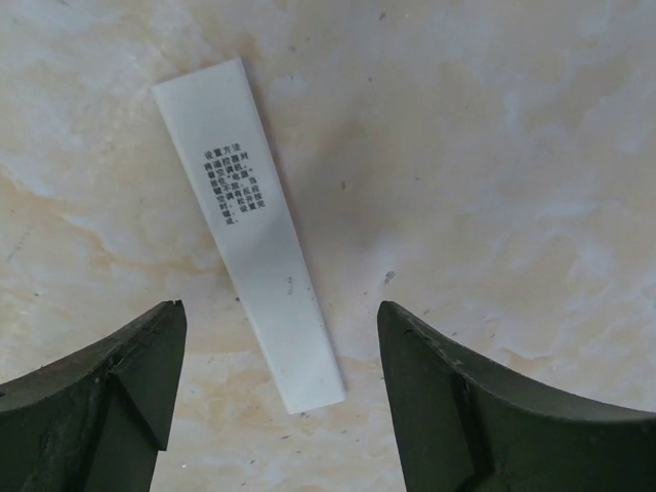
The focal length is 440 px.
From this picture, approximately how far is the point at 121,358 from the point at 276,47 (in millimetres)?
99

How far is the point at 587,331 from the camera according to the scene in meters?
0.211

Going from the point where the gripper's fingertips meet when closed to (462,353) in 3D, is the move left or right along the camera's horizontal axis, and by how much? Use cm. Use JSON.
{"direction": "right", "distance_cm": 4.7}

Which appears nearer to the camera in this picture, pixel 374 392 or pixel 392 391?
pixel 392 391

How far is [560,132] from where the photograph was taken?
162 millimetres

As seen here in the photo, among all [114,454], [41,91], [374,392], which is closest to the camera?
[114,454]

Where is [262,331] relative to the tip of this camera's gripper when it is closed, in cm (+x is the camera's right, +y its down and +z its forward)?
(-1.0, 1.4, 3.4)

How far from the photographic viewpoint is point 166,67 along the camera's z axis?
131mm

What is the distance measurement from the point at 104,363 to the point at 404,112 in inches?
4.60

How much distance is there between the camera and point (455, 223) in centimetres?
17.3

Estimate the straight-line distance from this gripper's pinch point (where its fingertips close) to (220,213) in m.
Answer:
0.039

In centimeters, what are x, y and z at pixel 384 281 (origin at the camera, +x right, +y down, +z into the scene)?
(2.2, 1.4, 18.1)

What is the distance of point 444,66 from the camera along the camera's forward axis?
0.144 metres

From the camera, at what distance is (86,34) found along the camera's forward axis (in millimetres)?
124

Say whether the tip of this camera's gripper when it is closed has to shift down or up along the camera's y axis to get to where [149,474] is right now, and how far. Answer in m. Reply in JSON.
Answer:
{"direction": "down", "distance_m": 0.037}

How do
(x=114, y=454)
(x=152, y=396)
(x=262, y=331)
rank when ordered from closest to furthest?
1. (x=114, y=454)
2. (x=152, y=396)
3. (x=262, y=331)

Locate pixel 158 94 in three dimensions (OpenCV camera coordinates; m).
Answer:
(-0.052, -0.046, 0.132)

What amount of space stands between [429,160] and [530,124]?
0.036 meters

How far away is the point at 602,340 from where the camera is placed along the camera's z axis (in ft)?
0.706

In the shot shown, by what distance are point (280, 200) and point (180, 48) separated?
0.187 feet

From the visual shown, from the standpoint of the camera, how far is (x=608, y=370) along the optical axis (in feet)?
0.741

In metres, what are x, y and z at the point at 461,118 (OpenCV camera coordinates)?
(0.045, -0.043, 0.154)

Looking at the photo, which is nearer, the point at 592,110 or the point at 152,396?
the point at 152,396

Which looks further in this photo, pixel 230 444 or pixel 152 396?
pixel 230 444

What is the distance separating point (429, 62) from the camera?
143mm

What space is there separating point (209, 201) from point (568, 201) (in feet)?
0.441

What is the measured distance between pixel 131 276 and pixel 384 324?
0.315ft
